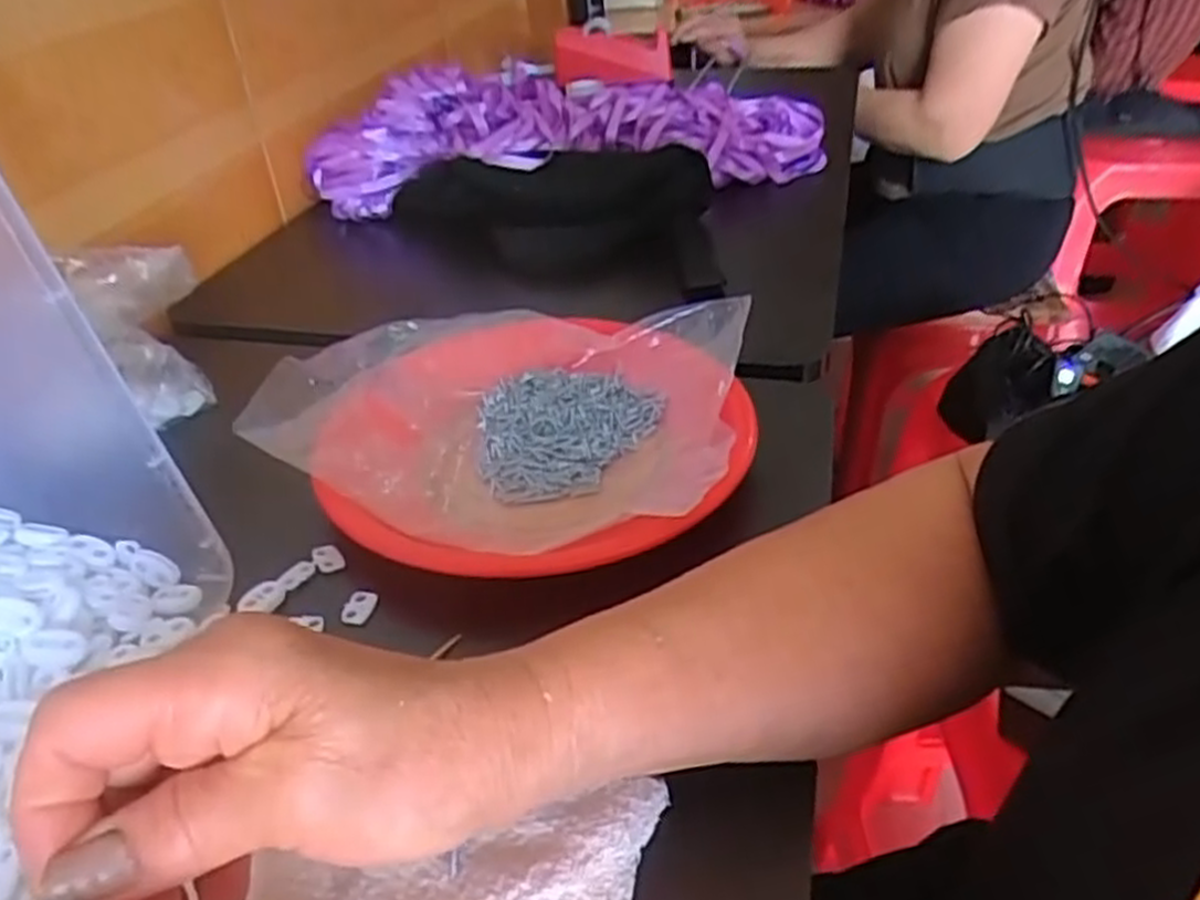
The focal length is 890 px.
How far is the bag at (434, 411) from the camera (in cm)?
48.9
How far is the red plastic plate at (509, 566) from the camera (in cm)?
47.6
